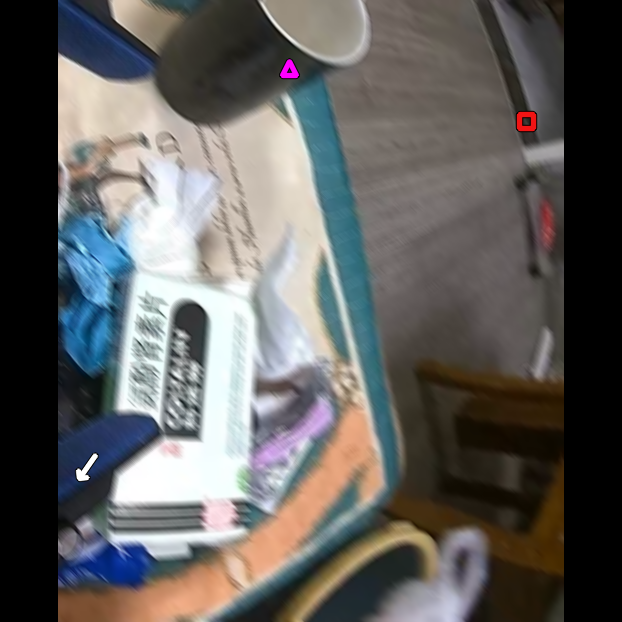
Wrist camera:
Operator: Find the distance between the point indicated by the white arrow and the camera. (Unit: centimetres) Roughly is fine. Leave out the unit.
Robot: 7
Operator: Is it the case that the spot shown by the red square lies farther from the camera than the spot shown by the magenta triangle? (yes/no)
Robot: yes
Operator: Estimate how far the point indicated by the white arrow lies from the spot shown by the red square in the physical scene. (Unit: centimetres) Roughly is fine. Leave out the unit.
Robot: 179
